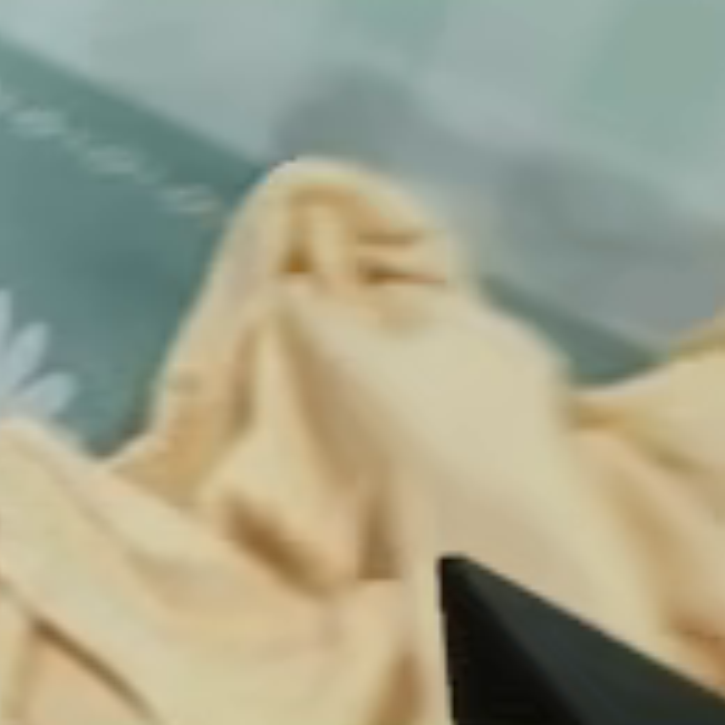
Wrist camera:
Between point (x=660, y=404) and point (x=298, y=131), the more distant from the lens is point (x=298, y=131).
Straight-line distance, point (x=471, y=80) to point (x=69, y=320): fourteen centimetres.
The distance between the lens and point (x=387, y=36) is thirty-five centimetres.
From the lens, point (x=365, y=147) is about thirty-six centimetres away.
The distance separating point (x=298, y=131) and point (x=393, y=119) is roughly three centimetres.
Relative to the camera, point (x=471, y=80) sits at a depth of thirty-four centimetres.
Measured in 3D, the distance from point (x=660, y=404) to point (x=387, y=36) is twelve centimetres.
